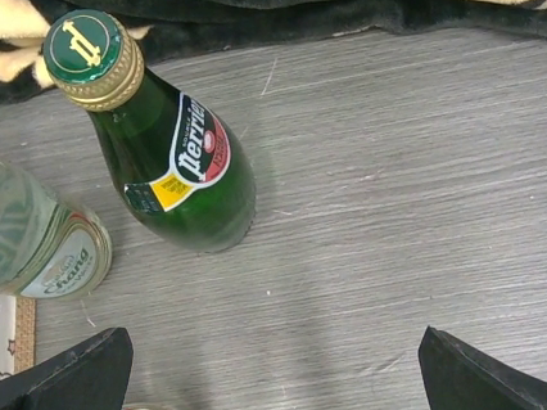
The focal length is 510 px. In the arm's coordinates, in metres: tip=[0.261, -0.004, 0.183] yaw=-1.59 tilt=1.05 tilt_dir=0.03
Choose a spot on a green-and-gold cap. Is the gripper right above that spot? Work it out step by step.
Green-and-gold cap: at (95, 62)
Where the gripper would land: (301, 354)
Error right in the image ≈ -0.052 m
Error up in the image ≈ 0.082 m
Image right, in the arm's axes = (cos(yaw), sin(yaw)) = (cos(-1.59), sin(-1.59)) = (-0.019, -1.000)
Image up, in the arm's axes = (-sin(yaw), cos(yaw)) = (1.000, -0.019)
Move = error right · image right + error up · image up = -0.052 · (-0.019, -1.000) + 0.082 · (1.000, -0.019) = (0.083, 0.050) m
Goal = tip + move = (0.261, -0.004) + (0.083, 0.050) = (0.344, 0.046) m
Distance to move = √(0.083² + 0.050²) = 0.097 m
Lined up (within 0.02 m)? 0.097 ≥ 0.02, so no
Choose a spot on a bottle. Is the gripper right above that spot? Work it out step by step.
Bottle: at (177, 163)
Where the gripper would land: (301, 354)
Error right in the image ≈ -0.044 m
Error up in the image ≈ 0.075 m
Image right, in the arm's axes = (cos(yaw), sin(yaw)) = (cos(-1.59), sin(-1.59)) = (-0.019, -1.000)
Image up, in the arm's axes = (-sin(yaw), cos(yaw)) = (1.000, -0.019)
Move = error right · image right + error up · image up = -0.044 · (-0.019, -1.000) + 0.075 · (1.000, -0.019) = (0.076, 0.043) m
Goal = tip + move = (0.261, -0.004) + (0.076, 0.043) = (0.337, 0.039) m
Distance to move = √(0.076² + 0.043²) = 0.087 m
Lined up (within 0.02 m)? 0.087 ≥ 0.02, so no
